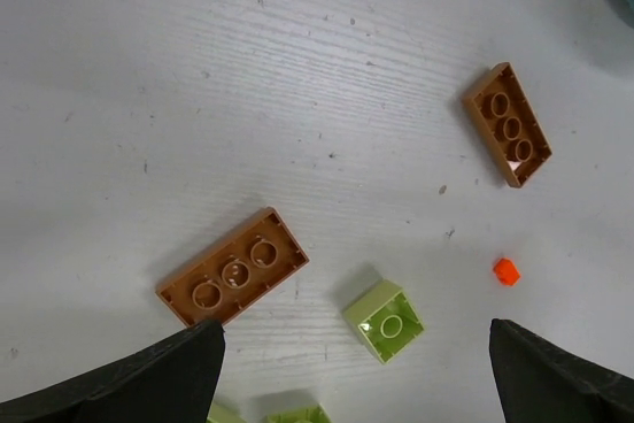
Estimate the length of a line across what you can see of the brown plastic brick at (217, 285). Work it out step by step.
Real size ≈ 6.5 cm
Opposite edges: (177, 315), (290, 233)
Size in the image = sqrt((290 - 177)^2 + (315 - 233)^2) = 140 px
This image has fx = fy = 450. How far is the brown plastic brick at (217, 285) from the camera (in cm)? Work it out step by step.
Distance from the camera = focal length * real size / size in the image = 450 * 6.5 / 140 = 20.9 cm
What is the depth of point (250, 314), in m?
0.23
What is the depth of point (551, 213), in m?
0.30
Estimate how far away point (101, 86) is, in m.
0.18
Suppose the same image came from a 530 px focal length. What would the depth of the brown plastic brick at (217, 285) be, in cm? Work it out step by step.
Distance from the camera = focal length * real size / size in the image = 530 * 6.5 / 140 = 24.6 cm
